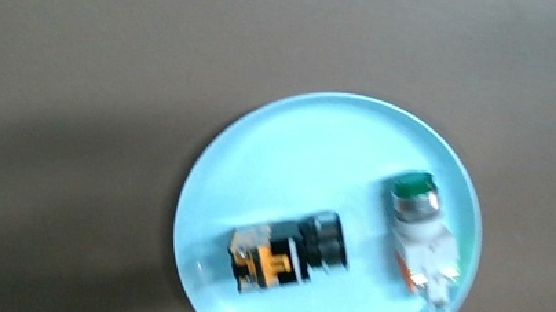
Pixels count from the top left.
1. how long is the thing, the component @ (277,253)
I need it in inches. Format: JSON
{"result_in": 2.5}
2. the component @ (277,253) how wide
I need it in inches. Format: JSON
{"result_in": 1.5}
